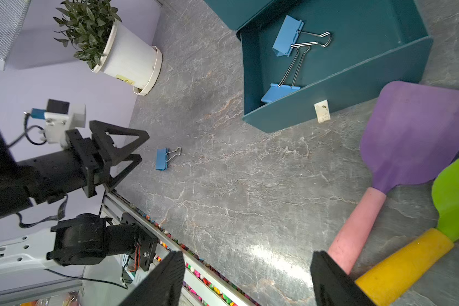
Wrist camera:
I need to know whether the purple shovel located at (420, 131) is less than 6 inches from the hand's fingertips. No.
